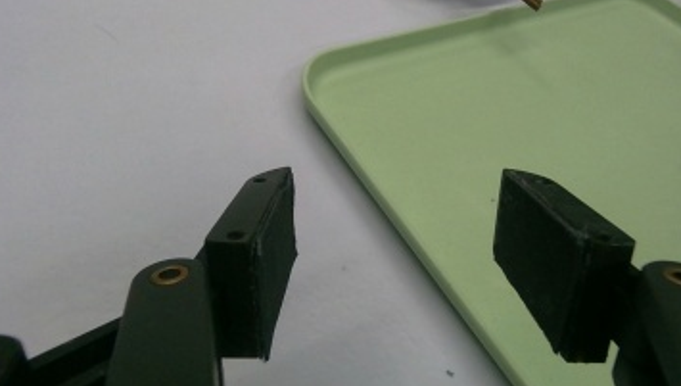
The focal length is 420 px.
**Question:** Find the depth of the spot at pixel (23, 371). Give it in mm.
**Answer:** approx. 58 millimetres

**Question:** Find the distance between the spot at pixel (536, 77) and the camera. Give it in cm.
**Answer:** approx. 27.6 centimetres

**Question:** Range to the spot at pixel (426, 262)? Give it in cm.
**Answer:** approx. 17.5 centimetres

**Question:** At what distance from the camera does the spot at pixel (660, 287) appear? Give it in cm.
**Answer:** approx. 6.5 centimetres

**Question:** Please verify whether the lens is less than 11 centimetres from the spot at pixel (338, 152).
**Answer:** nope

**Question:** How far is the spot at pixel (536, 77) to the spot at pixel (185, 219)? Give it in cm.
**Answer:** approx. 23.9 centimetres

